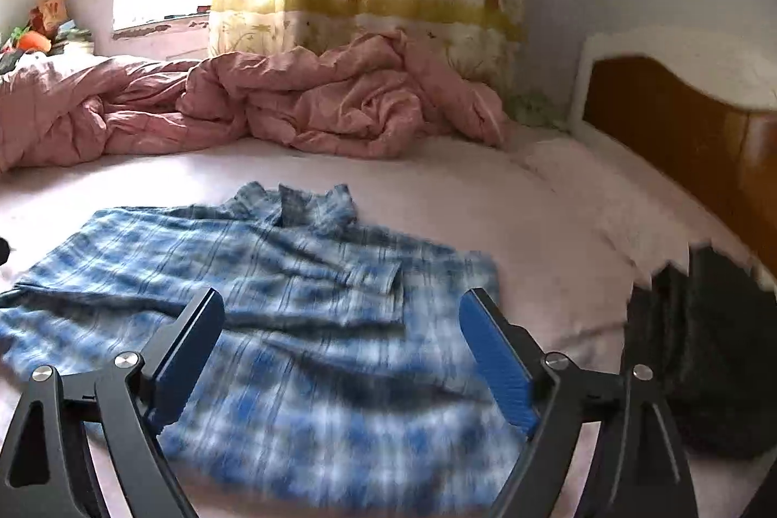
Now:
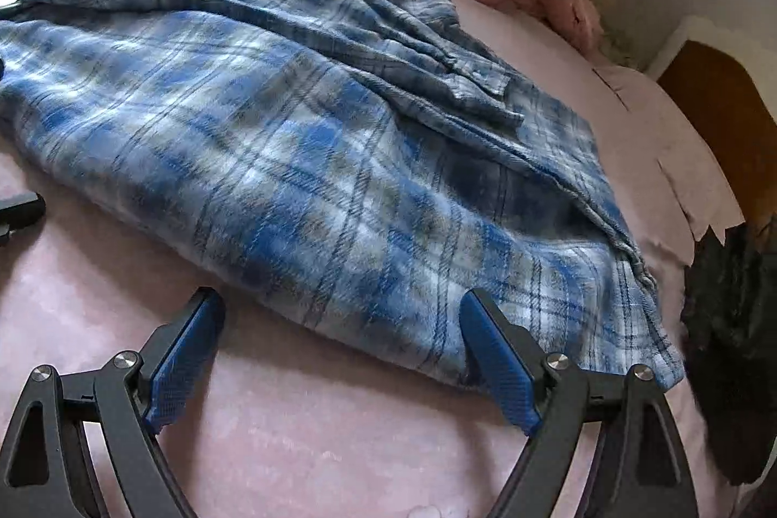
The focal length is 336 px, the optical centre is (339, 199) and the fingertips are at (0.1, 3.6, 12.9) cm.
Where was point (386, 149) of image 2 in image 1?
[290, 395]
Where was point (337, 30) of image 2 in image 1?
[251, 290]
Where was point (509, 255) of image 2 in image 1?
[373, 444]
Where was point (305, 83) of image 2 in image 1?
[231, 366]
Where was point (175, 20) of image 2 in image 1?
[141, 322]
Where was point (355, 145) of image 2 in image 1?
[267, 402]
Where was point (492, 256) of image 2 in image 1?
[362, 449]
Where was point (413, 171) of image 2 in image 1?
[312, 401]
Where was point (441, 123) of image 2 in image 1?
[327, 360]
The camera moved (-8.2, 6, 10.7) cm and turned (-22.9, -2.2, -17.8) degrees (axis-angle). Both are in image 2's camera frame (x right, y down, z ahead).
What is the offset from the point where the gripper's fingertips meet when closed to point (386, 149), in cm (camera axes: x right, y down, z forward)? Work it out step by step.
Same point in image 1: (290, 395)
Lens distortion: too large to triangulate
Estimated depth ≈ 15.0 cm
Right of the camera = (x − centre x) × depth / focal length = (386 − 339) × 15.0 / 336 = 2.1 cm
Down from the camera = (y − centre y) × depth / focal length = (149 − 199) × 15.0 / 336 = -2.2 cm
Offset = (right, down, depth) − fingertips = (2.1, -2.2, 15.0) − (0.1, 3.6, 12.9) = (2.0, -5.8, 2.1) cm
Between the fingers? no
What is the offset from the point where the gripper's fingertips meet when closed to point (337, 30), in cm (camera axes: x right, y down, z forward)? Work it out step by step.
Same point in image 1: (251, 290)
Lens distortion: too large to triangulate
Estimated depth ≈ 24.6 cm
Right of the camera ≈ -0.2 cm
Down from the camera ≈ -13.5 cm
Offset = (right, down, depth) − fingertips = (-0.2, -13.5, 24.6) − (0.1, 3.6, 12.9) = (-0.3, -17.1, 11.7) cm
Between the fingers? no
